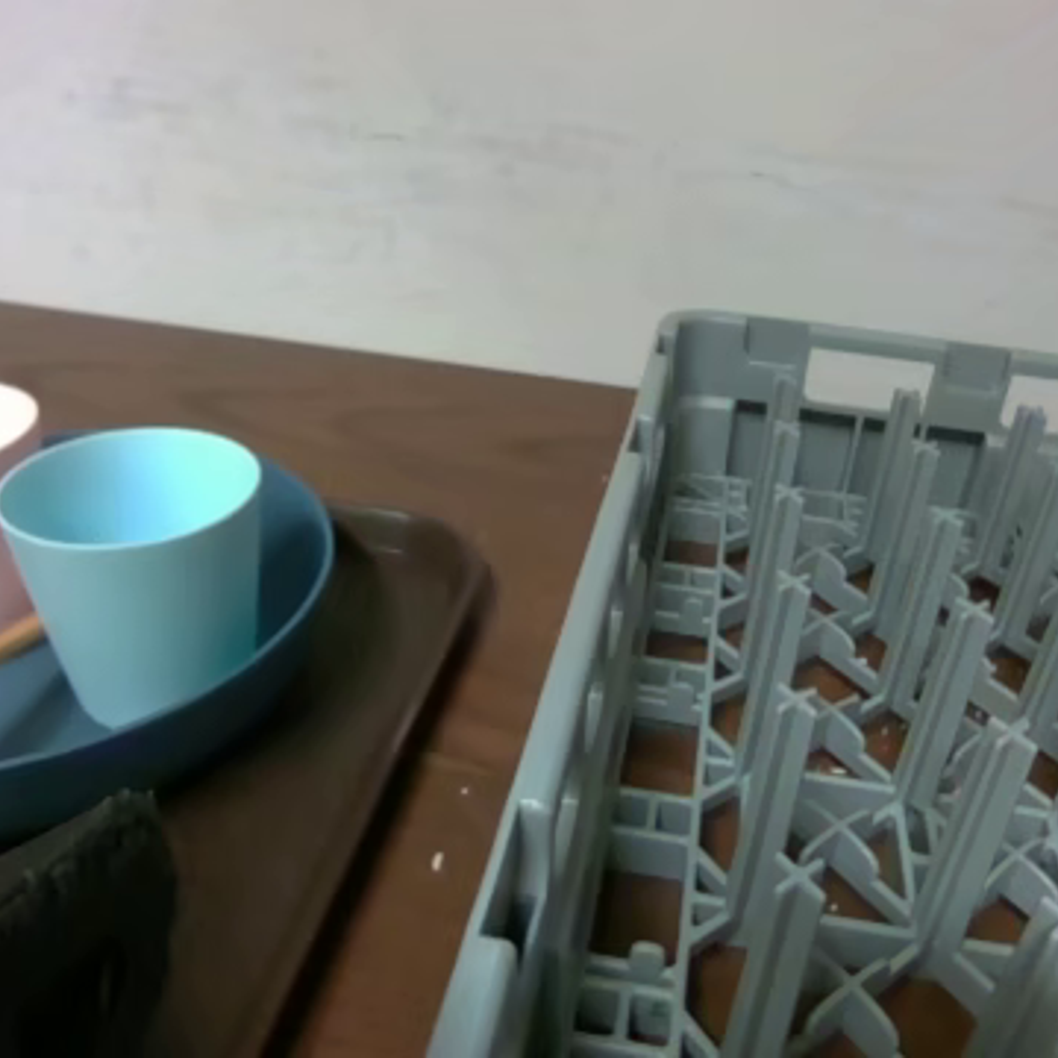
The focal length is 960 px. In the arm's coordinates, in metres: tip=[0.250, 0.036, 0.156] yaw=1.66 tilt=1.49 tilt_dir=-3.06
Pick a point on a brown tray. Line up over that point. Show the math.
Brown tray: at (268, 818)
Where the gripper would land: below the picture
Offset right in the picture ≈ -0.104 m
Offset up in the picture ≈ 0.150 m
Picture right, in the arm's axes = (cos(yaw), sin(yaw)) = (cos(1.66), sin(1.66)) = (-0.089, 0.996)
Picture up, in the arm's axes = (-sin(yaw), cos(yaw)) = (-0.996, -0.089)
Move = offset right * picture right + offset up * picture up = -0.104 * (-0.089, 0.996) + 0.150 * (-0.996, -0.089) = (-0.140, -0.117) m
New position = tip + move = (0.250, 0.036) + (-0.140, -0.117) = (0.110, -0.081) m
Distance to move = sqrt((-0.140)^2 + (-0.117)^2) = 0.182 m
Lined up before moving (within 0.02 m)? 0.182 >= 0.02, so no
